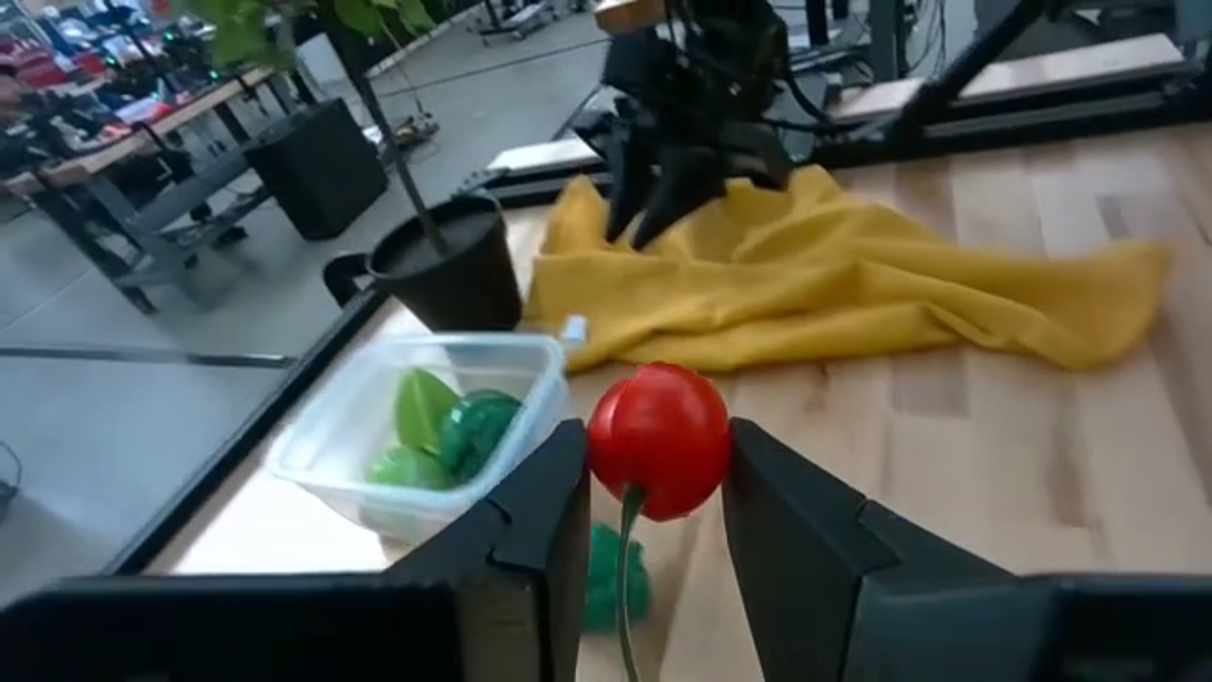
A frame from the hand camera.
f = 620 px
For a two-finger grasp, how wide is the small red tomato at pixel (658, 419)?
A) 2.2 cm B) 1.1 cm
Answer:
A)
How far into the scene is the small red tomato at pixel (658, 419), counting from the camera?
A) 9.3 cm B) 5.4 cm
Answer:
A)
